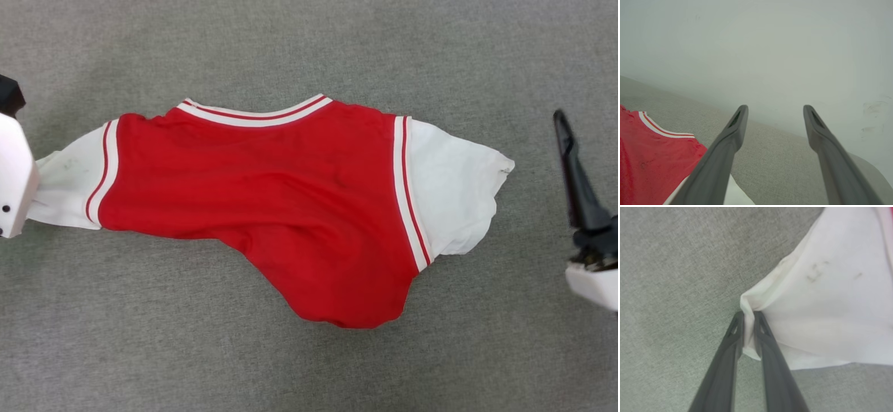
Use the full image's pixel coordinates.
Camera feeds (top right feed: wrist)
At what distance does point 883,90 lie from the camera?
0.43m

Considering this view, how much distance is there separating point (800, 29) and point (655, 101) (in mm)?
495

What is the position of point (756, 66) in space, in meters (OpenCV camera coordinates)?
(-0.002, -0.139, 0.538)

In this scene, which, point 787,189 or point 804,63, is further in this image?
point 804,63

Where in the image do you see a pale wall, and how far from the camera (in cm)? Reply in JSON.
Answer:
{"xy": [791, 51], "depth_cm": 48.0}

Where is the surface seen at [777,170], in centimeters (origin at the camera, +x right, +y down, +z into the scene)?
(4.0, 13.4, 27.1)

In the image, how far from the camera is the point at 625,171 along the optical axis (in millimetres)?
202

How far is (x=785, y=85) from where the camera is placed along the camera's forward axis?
529 millimetres

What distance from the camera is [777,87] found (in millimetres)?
542

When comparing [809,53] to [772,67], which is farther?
[772,67]

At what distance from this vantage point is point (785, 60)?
0.50 m

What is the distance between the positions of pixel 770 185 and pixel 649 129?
25.8cm

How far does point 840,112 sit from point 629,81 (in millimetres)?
762

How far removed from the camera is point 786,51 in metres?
0.49

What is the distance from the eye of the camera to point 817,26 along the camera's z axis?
430 mm

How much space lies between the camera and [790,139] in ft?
1.25

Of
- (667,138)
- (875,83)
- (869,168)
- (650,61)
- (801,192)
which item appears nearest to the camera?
(801,192)

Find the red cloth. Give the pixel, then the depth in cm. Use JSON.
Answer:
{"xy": [635, 159], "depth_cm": 21.9}

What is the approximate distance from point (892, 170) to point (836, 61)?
0.55m
